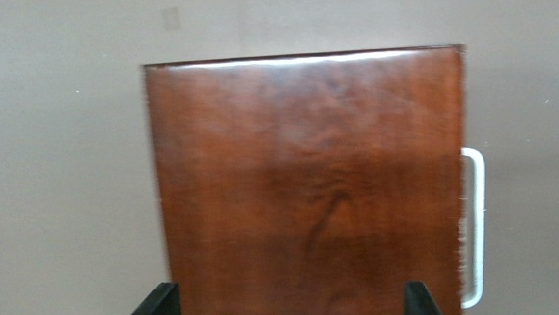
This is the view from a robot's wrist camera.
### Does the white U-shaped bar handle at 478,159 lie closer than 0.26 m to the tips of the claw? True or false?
False

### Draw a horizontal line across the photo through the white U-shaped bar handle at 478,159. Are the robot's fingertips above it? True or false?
False

